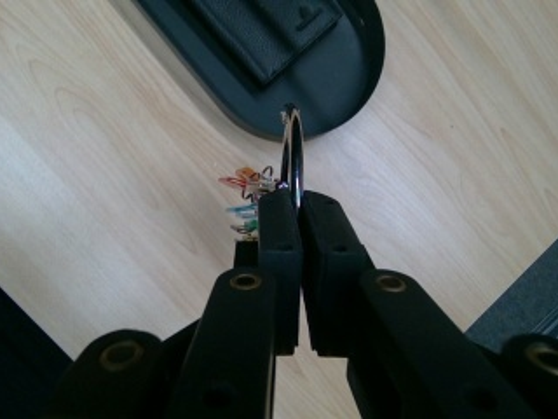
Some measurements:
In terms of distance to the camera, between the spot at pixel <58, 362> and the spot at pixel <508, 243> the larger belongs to the spot at pixel <508, 243>.
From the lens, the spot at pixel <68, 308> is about 0.30 m away.
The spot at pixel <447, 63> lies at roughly 0.36 m from the camera.
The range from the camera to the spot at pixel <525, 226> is 0.38 m.
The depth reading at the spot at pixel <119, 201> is 0.31 m.
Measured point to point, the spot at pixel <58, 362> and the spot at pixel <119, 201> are 0.14 m apart.
